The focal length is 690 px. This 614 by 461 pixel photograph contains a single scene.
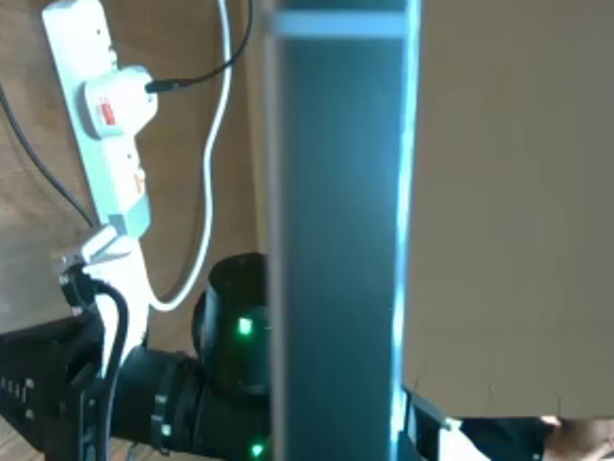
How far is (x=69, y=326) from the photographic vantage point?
42.0 centimetres

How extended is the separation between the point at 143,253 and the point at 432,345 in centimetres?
47.4

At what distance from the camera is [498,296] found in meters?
0.953

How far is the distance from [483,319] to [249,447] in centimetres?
63.6

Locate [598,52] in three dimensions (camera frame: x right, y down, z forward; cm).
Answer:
(38.2, -23.4, 87.6)

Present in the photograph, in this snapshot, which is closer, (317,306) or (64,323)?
(317,306)

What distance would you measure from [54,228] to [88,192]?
56 mm

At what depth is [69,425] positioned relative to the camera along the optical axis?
38.2 centimetres

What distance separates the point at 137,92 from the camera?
1.806 ft

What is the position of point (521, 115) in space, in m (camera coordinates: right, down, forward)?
(0.289, -0.154, 0.908)

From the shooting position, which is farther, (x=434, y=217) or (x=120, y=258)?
(x=434, y=217)

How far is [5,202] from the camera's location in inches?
19.08

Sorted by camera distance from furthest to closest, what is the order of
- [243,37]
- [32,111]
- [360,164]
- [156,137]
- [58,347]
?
[243,37] → [156,137] → [32,111] → [58,347] → [360,164]

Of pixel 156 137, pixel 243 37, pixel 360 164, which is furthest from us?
pixel 243 37

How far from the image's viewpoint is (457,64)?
35.94 inches

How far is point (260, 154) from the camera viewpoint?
3.422 ft

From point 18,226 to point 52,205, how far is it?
0.143 feet

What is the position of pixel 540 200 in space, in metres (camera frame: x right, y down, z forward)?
(0.320, -0.041, 0.922)

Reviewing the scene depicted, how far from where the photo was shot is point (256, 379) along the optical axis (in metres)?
0.372

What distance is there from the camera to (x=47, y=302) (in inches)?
20.81

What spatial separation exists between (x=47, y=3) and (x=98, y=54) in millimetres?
51

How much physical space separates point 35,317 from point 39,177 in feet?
0.338

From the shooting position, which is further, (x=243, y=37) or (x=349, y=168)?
(x=243, y=37)
